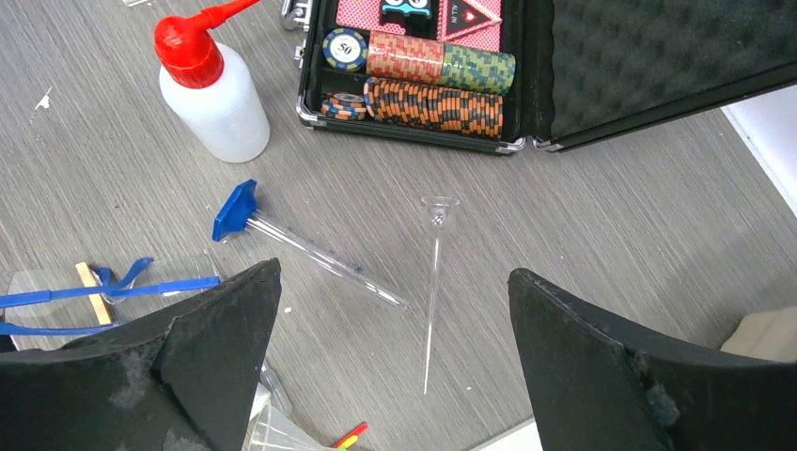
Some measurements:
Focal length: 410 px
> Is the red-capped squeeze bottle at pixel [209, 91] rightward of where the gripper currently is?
No
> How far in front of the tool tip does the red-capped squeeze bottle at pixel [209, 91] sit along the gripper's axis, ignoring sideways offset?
Close to 15 cm.
